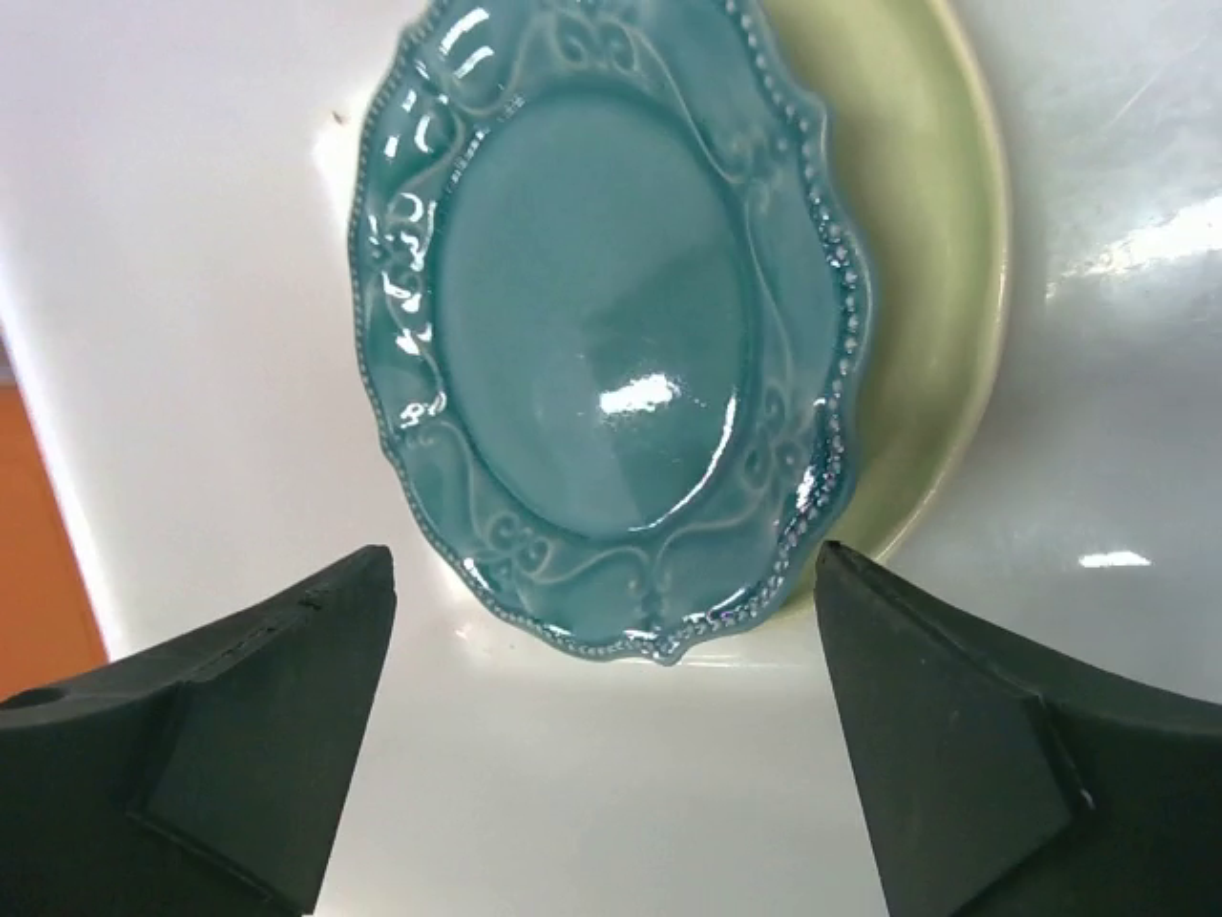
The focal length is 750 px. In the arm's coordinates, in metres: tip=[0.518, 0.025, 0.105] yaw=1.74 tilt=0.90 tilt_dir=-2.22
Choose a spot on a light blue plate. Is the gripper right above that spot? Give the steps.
Light blue plate: pixel (613, 277)
Where the gripper would land: (751, 500)
Error right in the picture ≈ -0.054 m
Error up in the picture ≈ 0.054 m
Picture right, in the arm's axes = (cos(yaw), sin(yaw)) = (cos(1.74), sin(1.74)) = (-0.168, 0.986)
Picture up, in the arm's axes = (-sin(yaw), cos(yaw)) = (-0.986, -0.168)
Move = error right × picture right + error up × picture up = -0.054 × (-0.168, 0.986) + 0.054 × (-0.986, -0.168) = (-0.044, -0.062) m
Goal = tip + move = (0.518, 0.025) + (-0.044, -0.062) = (0.474, -0.037) m
Length of the move = √((-0.044)² + (-0.062)²) = 0.076 m
Lined up (within 0.02 m)? 0.076 ≥ 0.02, so no
